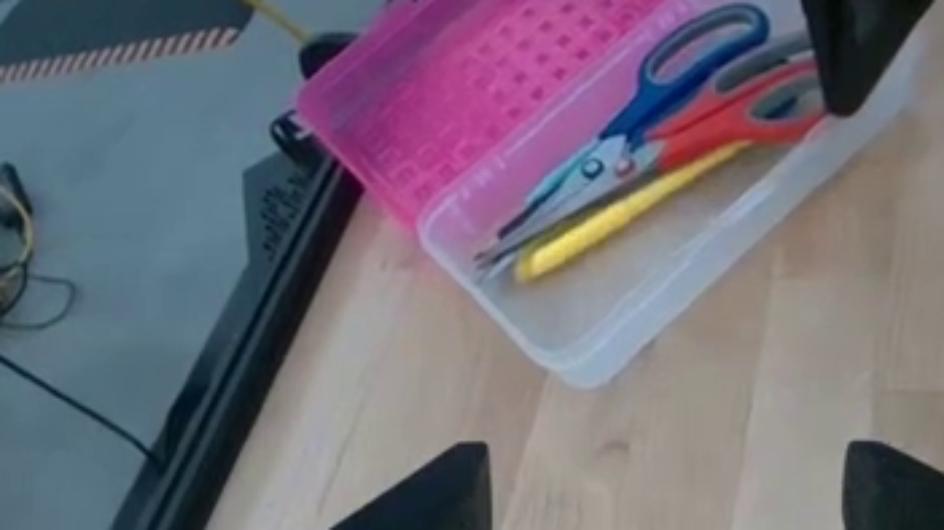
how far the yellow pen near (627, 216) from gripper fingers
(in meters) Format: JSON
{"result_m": 0.308}
